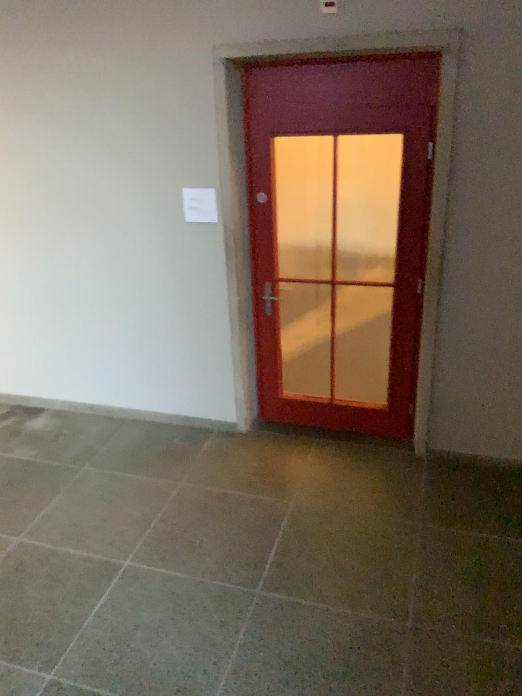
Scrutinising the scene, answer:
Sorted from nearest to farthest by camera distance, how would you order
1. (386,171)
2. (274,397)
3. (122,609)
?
(122,609)
(386,171)
(274,397)

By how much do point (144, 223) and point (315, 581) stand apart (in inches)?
93.2

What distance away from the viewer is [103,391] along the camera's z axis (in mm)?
4434

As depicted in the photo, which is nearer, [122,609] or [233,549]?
[122,609]

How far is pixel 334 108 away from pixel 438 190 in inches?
29.5

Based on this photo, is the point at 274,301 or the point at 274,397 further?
the point at 274,397

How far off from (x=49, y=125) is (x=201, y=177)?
1.05m

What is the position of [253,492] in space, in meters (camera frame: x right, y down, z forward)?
(-0.04, 0.92, 3.55)

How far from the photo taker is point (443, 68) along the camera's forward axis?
9.44 ft

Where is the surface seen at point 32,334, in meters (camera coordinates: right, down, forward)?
(-1.73, -0.05, 4.44)

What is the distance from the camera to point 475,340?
11.1 feet

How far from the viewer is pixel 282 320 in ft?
12.9

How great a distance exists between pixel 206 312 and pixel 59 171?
132cm

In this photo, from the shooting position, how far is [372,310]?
12.1 feet

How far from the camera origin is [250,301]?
12.8ft

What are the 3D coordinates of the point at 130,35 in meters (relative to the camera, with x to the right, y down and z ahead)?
(-0.73, -1.73, 3.30)

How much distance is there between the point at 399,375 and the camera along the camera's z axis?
3.80 m

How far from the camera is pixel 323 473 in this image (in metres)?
3.70

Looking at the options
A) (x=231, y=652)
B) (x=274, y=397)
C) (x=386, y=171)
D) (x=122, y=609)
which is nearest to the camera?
(x=231, y=652)

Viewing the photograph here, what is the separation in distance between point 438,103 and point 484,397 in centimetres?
170

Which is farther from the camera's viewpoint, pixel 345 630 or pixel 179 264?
pixel 179 264

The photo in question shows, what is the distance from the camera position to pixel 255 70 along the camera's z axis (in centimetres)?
333

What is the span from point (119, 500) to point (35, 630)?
0.93 metres
